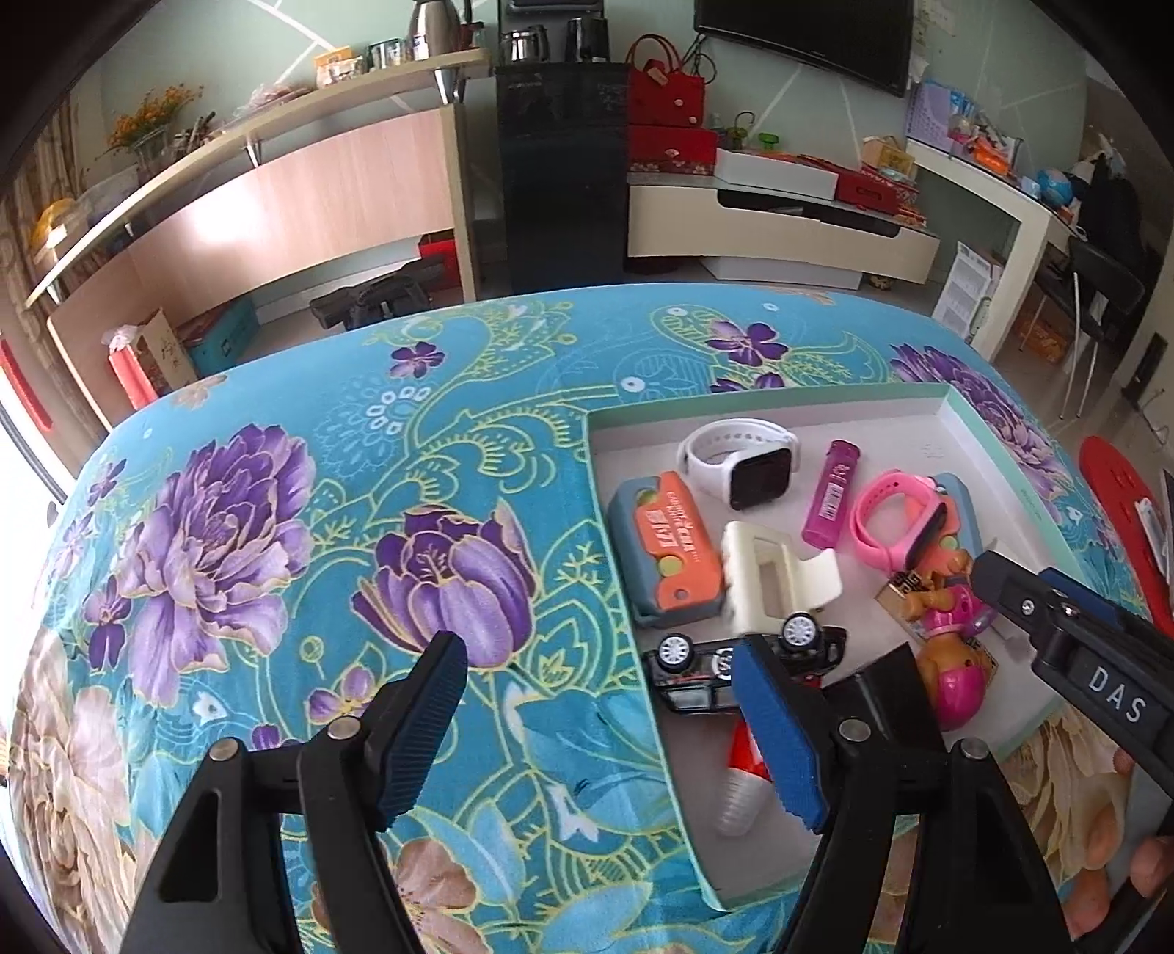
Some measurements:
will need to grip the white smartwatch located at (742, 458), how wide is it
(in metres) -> 0.06 metres
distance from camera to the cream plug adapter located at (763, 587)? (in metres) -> 0.17 metres
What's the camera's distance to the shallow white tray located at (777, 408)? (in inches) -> 10 inches
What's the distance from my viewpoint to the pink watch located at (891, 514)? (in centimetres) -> 22 centimetres
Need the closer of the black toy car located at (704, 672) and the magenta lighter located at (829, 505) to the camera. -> the black toy car
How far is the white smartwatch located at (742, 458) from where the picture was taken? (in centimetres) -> 20 centimetres
